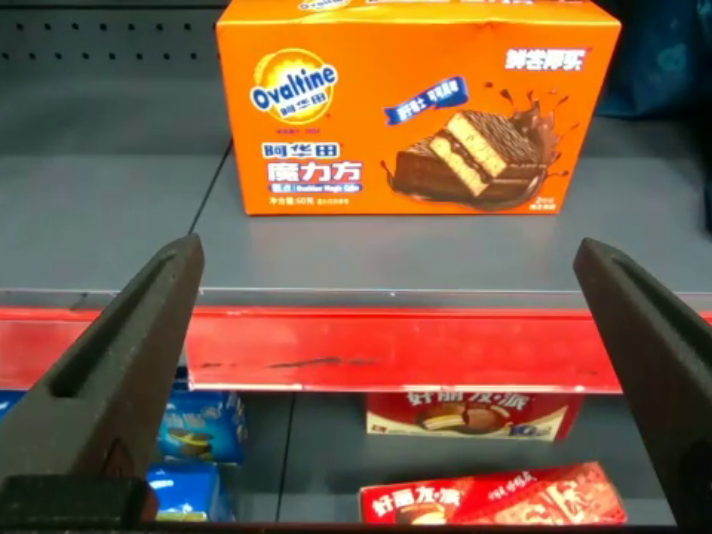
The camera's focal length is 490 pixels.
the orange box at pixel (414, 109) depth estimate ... 24 cm
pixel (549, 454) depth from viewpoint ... 59 cm
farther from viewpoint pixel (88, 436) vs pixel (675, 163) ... Pixel (675, 163)
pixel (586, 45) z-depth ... 23 cm
